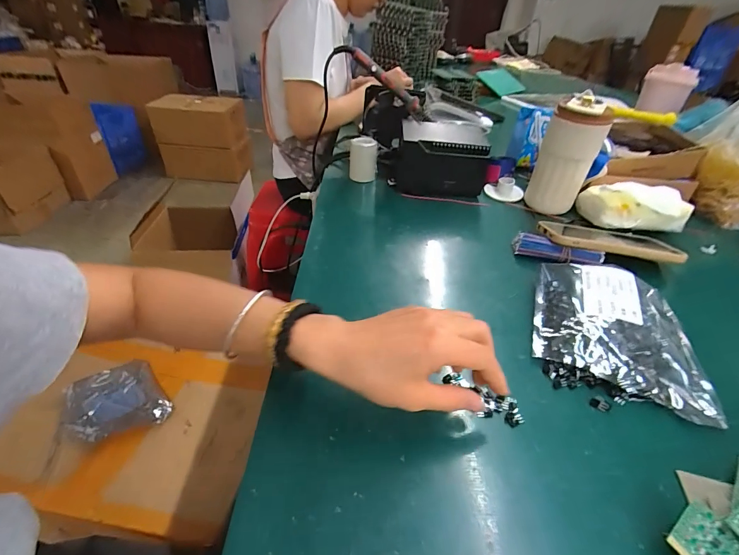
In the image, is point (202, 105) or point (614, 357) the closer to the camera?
point (614, 357)

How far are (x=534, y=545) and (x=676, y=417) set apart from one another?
18.0cm

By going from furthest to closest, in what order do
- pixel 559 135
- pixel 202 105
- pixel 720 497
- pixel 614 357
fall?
1. pixel 202 105
2. pixel 559 135
3. pixel 614 357
4. pixel 720 497

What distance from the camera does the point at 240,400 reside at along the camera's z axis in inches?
25.21

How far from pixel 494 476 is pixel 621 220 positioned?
0.451m

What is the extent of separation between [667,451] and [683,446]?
16mm

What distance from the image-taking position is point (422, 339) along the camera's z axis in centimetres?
22.7

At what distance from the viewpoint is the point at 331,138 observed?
38.67 inches

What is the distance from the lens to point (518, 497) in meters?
0.241

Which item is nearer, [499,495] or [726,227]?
[499,495]

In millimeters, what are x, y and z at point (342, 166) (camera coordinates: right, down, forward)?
(-54, -217, 700)

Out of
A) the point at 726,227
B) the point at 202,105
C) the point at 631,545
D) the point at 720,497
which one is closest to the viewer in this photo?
the point at 631,545

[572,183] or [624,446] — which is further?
[572,183]

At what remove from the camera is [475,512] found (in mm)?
230

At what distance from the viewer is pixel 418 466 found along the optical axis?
251 mm

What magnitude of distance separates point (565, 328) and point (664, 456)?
0.121m

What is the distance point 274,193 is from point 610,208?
101.2cm

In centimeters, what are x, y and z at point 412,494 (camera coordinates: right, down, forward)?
(2.9, 14.4, 23.7)

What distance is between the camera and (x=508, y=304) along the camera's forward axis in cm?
39.9

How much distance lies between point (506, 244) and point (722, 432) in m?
0.285

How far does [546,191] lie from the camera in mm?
559

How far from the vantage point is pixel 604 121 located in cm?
48.7

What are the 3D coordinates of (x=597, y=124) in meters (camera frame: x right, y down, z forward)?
(0.312, -0.209, 0.489)
